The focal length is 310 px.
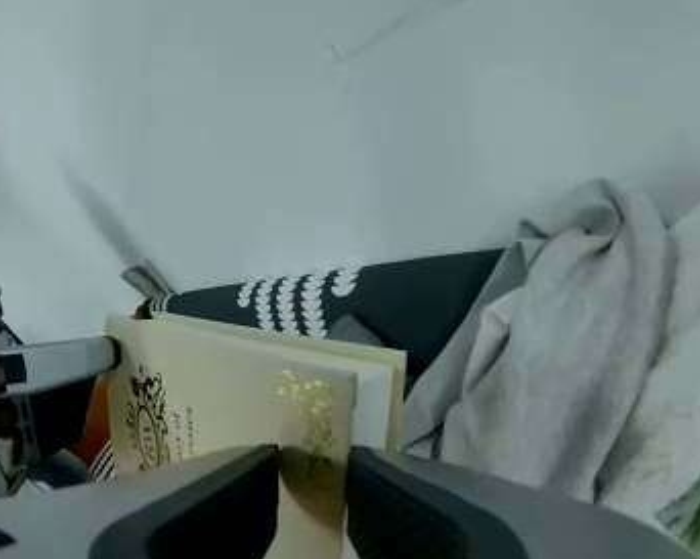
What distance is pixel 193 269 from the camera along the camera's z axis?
2.524 ft

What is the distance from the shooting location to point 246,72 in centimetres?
39.1

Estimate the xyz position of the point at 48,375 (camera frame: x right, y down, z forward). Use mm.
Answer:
(-183, 56, 132)

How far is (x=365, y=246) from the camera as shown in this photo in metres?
0.493

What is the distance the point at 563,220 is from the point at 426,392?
0.233 m

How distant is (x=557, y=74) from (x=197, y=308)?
2.789 ft

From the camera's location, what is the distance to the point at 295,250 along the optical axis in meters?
0.565

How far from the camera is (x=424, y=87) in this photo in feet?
1.041

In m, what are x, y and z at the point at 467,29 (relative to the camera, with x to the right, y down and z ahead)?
(0.123, -0.252, 0.261)

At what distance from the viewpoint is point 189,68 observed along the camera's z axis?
0.421m

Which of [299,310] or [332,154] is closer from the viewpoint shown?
[332,154]

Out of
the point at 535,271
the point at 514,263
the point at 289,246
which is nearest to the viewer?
the point at 535,271

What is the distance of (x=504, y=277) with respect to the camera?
0.292m

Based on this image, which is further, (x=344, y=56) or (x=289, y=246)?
(x=289, y=246)

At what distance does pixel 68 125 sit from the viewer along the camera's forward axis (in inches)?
25.54

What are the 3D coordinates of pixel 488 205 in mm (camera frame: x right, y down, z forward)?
(172, -93, 370)

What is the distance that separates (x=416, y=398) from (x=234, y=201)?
18.60 inches

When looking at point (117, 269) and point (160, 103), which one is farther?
point (117, 269)

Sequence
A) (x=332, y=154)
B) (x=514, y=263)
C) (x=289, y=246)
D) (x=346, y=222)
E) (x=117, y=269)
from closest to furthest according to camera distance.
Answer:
(x=514, y=263) < (x=332, y=154) < (x=346, y=222) < (x=289, y=246) < (x=117, y=269)

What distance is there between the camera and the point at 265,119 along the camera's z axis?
429 millimetres

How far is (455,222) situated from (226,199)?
1.388ft

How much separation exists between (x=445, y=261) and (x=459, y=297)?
56mm

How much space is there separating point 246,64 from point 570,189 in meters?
0.447
